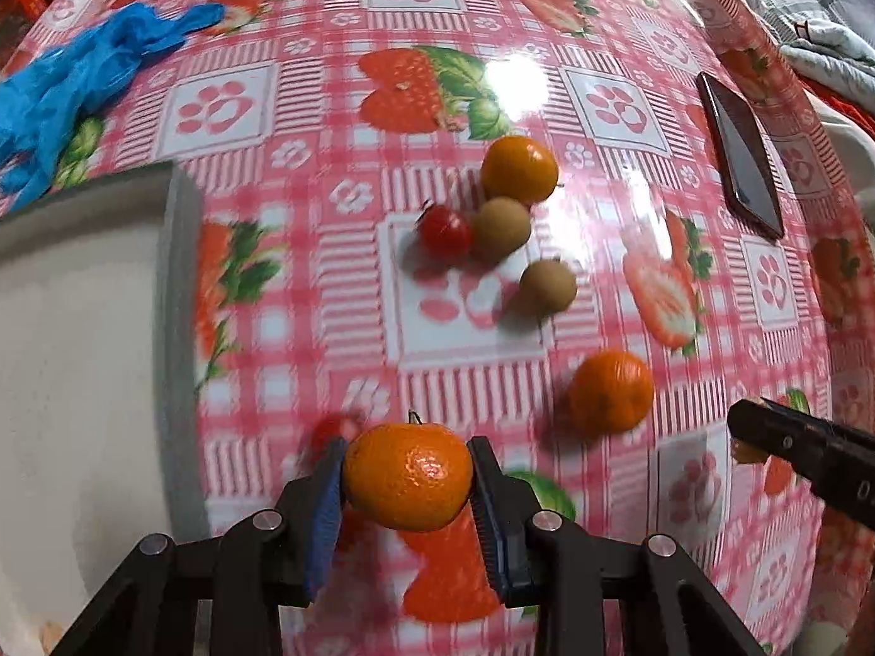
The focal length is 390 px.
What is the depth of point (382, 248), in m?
0.17
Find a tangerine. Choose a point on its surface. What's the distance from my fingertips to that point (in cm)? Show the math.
Where the fingertips would meet: pixel (407, 448), depth: about 13.1 cm
Tangerine: pixel (407, 476), depth: about 9.2 cm
Forward = object depth - fingertip depth = 9.2 - 13.1 = -3.9 cm
Right of the fingertips: about 0.0 cm
Down from the fingertips: about -0.3 cm
Straight-line distance = sqrt(forward^2 + right^2 + down^2) = sqrt((-3.9)^2 + 0.0^2 + (-0.3)^2) = 3.9 cm
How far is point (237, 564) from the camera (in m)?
0.06
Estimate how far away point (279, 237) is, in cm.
16.6
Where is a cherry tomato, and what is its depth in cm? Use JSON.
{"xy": [443, 229], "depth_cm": 15.3}
